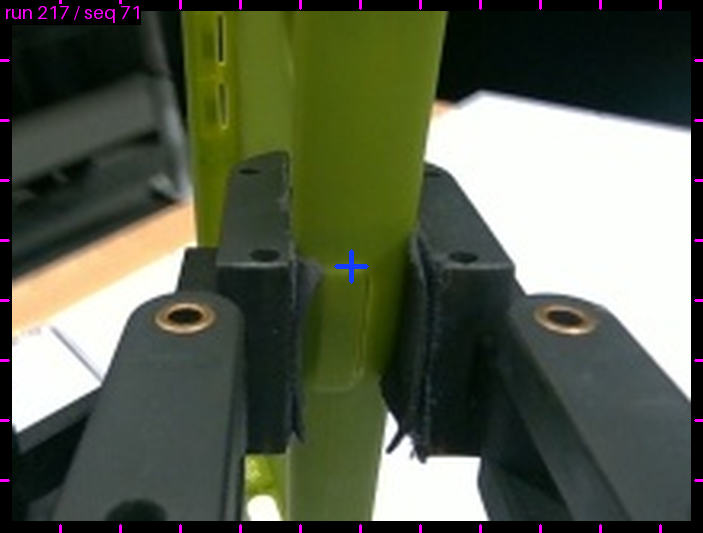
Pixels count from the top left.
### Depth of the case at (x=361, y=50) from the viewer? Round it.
3 inches

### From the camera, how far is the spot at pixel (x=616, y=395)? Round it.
3 inches

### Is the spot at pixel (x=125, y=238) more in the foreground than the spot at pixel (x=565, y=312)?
no

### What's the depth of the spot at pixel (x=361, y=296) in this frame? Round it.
4 inches

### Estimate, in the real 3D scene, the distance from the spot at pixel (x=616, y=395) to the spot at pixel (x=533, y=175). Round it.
21 inches

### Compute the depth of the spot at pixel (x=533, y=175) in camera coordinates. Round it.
22 inches

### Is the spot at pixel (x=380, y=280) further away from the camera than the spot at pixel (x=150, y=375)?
yes

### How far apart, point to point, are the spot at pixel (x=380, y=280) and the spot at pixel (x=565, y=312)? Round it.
1 inch

